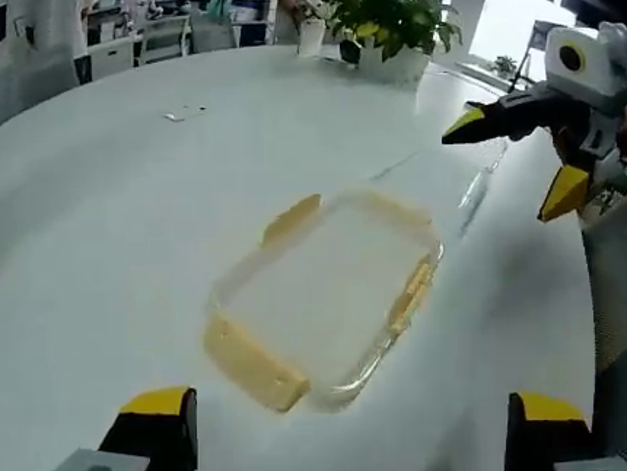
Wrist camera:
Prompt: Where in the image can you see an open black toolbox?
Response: not visible

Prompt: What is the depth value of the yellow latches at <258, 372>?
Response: around 14.9cm

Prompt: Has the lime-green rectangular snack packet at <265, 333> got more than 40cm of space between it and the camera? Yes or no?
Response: not visible

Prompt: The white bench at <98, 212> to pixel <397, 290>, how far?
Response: around 27.7cm

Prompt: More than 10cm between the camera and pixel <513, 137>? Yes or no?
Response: yes

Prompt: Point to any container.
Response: <328, 299>

